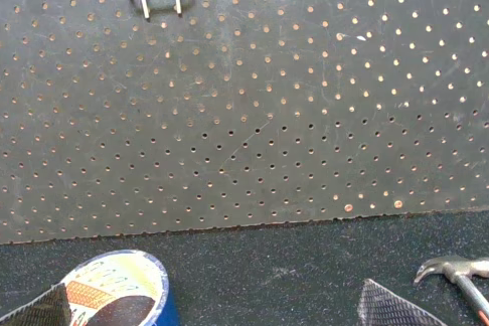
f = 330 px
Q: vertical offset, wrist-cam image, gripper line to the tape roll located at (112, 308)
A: 15 cm down
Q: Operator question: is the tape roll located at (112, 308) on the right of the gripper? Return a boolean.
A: false
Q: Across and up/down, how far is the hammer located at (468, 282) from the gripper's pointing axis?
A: 19 cm right; 11 cm down
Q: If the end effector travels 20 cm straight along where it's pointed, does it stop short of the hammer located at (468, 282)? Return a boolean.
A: false
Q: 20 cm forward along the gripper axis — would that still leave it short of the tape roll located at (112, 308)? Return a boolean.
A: false
